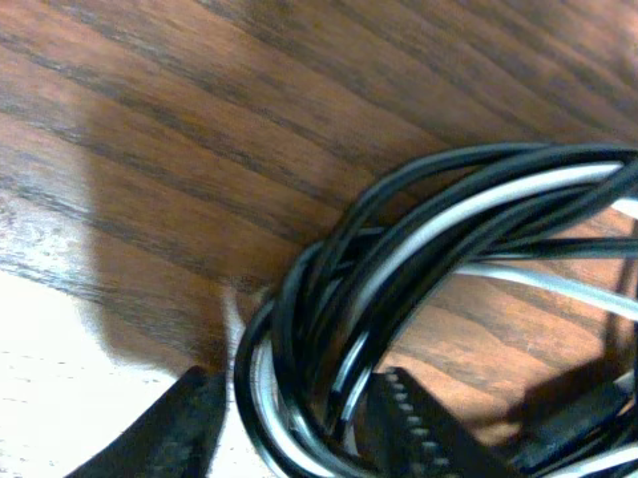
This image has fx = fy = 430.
If I'm looking through this camera, how far away is the spot at (245,132)? Answer: 8.3 cm.
i need the depth for the spot at (562,105) Answer: 9.8 cm.
Check if the spot at (585,400) is closer to camera than the spot at (287,191). Answer yes or no. Answer: No.
From this vantage point, how far off is the spot at (205,283)? Answer: 9.0 cm.
Need depth of the spot at (570,357) from the camera. Answer: 12.4 cm.
